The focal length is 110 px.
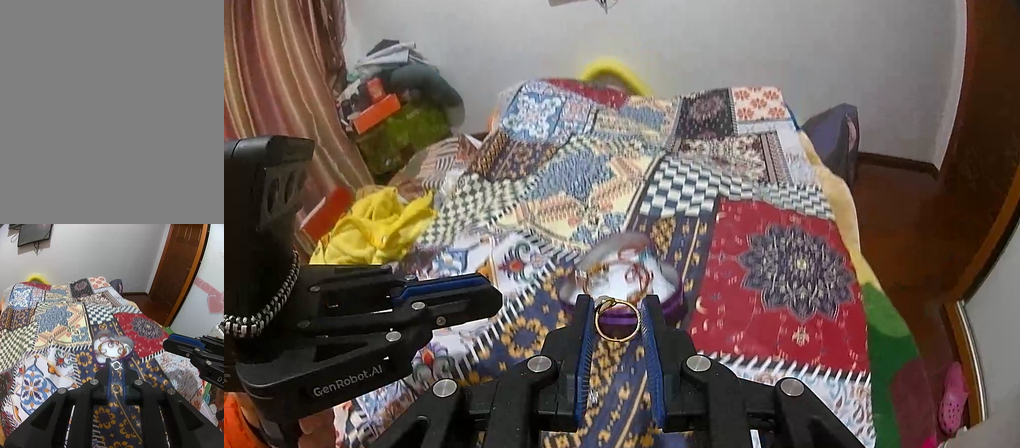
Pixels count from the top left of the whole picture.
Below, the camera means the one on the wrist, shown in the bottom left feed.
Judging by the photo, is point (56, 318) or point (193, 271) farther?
point (193, 271)

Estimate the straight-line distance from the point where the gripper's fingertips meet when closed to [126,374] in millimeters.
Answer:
37

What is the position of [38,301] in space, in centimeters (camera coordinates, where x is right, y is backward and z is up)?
(-38.2, -42.6, 17.7)

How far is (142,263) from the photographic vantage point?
1495 millimetres

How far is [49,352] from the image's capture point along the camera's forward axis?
0.210 m

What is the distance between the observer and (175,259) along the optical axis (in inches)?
46.47

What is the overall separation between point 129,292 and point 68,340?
6.188 ft

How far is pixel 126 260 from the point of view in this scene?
133.1 centimetres

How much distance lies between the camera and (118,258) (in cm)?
125.6

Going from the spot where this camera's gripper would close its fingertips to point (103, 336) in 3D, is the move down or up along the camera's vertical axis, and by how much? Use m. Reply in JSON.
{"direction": "up", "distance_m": 0.032}

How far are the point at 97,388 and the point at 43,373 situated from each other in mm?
159

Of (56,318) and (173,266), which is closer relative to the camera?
(56,318)

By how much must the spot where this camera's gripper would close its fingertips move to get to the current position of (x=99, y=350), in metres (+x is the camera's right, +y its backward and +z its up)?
(-0.034, -0.103, 0.001)

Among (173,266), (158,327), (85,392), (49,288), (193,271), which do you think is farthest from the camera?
(173,266)

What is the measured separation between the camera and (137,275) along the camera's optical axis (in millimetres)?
1678

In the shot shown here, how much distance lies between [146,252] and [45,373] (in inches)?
79.94

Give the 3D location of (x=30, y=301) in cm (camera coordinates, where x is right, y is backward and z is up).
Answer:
(-42.2, -40.3, 17.2)

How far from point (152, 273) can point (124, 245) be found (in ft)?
2.907

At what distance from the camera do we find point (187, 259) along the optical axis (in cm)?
95.8

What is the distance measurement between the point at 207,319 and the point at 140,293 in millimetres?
1566

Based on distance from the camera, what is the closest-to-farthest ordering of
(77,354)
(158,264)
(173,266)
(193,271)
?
(77,354)
(193,271)
(173,266)
(158,264)

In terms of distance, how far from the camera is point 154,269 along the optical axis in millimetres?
1670

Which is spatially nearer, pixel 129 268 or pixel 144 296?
pixel 129 268

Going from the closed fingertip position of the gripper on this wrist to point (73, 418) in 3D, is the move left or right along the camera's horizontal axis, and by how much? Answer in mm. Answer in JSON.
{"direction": "left", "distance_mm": 29}

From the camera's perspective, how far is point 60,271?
1.029m

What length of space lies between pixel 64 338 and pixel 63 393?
22.2 cm

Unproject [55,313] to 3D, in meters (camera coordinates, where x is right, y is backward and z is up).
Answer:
(-0.193, -0.318, 0.074)
